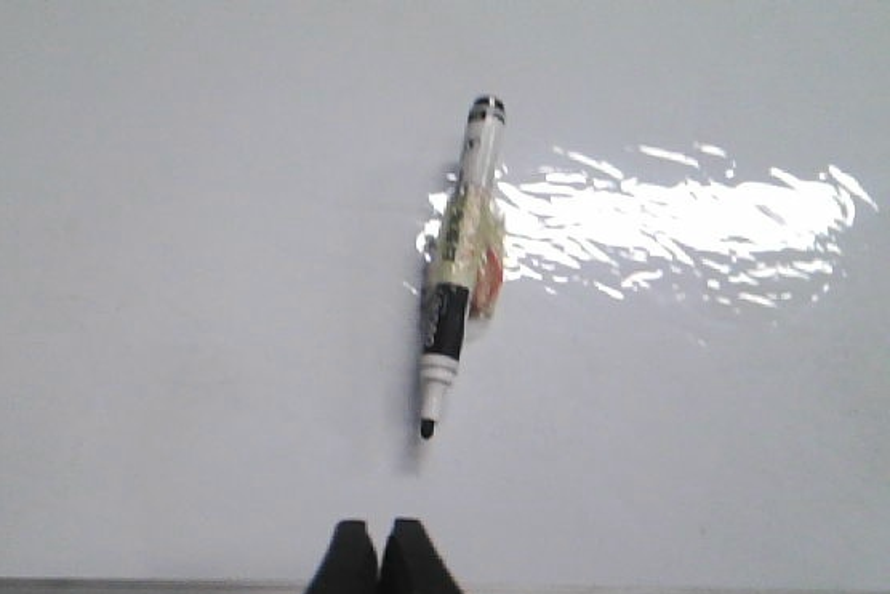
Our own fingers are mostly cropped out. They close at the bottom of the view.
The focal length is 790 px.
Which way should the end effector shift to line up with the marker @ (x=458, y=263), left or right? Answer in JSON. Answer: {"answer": "right"}
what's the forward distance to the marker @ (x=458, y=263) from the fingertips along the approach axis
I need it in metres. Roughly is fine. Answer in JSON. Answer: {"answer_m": 0.19}
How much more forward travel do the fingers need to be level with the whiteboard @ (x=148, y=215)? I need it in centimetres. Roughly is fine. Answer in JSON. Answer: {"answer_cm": 23}
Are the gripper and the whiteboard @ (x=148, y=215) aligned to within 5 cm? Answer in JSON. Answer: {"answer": false}
